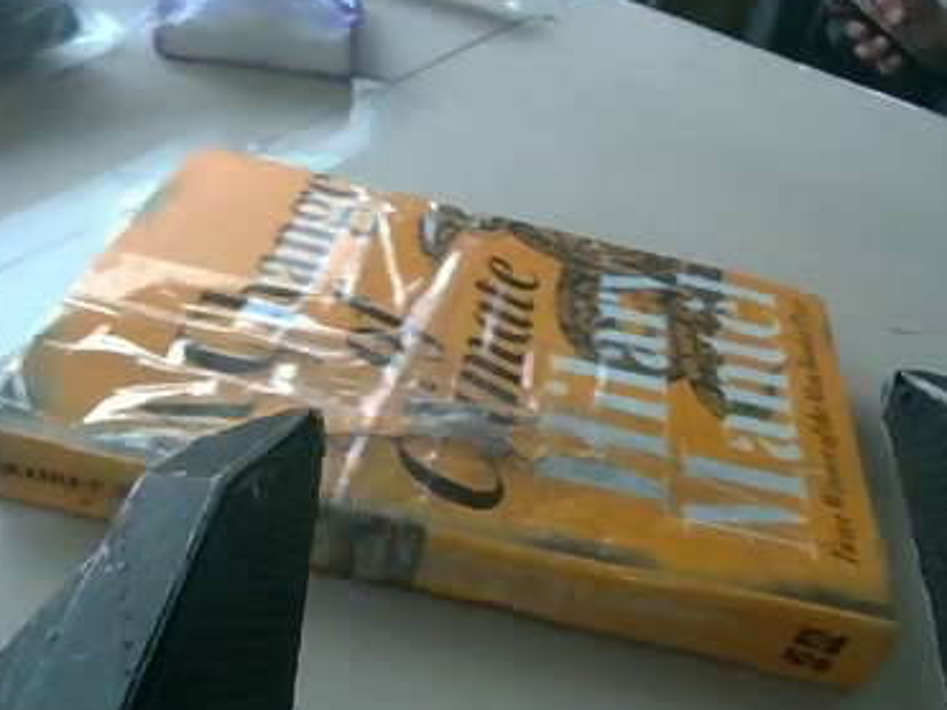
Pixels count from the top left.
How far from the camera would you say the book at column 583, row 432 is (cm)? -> 27.6 cm
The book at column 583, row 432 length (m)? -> 0.223 m
